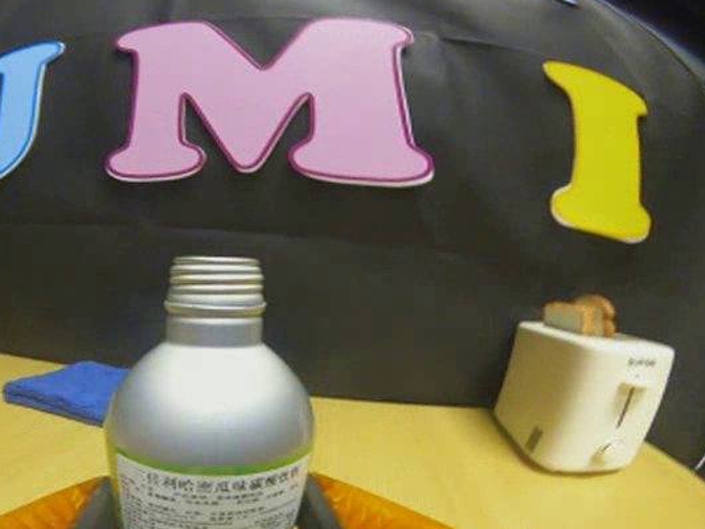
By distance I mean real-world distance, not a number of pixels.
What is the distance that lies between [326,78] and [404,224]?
229 millimetres

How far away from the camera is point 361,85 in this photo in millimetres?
460

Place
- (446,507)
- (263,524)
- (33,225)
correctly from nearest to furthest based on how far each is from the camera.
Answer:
1. (263,524)
2. (446,507)
3. (33,225)

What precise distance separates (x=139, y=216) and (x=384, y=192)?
12.06 inches

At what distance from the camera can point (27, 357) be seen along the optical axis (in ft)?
1.406

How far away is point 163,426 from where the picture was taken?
86mm

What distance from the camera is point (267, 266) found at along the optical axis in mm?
484

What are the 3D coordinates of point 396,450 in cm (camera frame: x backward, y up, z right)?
(-36.6, -20.4, 5.7)

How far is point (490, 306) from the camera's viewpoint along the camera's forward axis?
1.698 ft

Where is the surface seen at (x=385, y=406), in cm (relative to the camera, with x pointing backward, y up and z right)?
(-50.2, -20.6, 5.3)

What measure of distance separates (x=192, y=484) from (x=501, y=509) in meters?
0.295

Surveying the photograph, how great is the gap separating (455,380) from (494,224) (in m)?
0.246

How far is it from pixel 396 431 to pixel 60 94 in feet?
2.035

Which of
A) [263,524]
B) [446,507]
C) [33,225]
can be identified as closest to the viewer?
[263,524]

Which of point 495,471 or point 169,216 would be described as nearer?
point 495,471

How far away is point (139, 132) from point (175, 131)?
45 mm

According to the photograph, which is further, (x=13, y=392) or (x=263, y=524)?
(x=13, y=392)

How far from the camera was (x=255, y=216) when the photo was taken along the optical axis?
473mm

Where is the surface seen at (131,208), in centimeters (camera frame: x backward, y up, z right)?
(-44.7, 9.2, -26.7)

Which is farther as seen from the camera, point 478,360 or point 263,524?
point 478,360

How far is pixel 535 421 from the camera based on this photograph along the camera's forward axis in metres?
0.386

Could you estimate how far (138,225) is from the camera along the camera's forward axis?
45.5 centimetres

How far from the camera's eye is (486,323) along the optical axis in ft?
1.711
